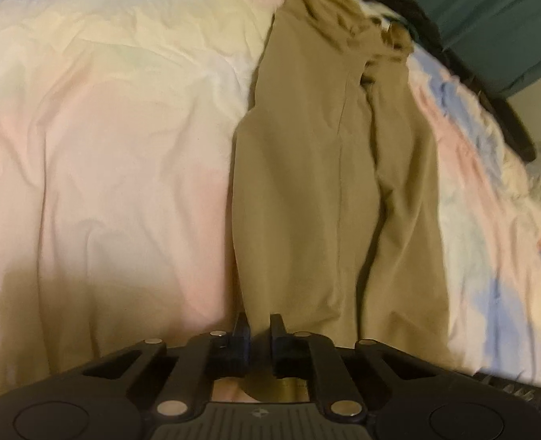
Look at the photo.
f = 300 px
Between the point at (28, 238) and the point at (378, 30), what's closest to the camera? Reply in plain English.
The closer one is the point at (28, 238).
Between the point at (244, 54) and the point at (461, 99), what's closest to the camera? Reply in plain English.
The closer one is the point at (244, 54).
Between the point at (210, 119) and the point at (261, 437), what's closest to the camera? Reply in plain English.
The closer one is the point at (261, 437).
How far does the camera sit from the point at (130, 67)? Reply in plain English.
Depth: 18.8 centimetres.
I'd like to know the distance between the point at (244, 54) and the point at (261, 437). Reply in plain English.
Just about 30.1 centimetres.
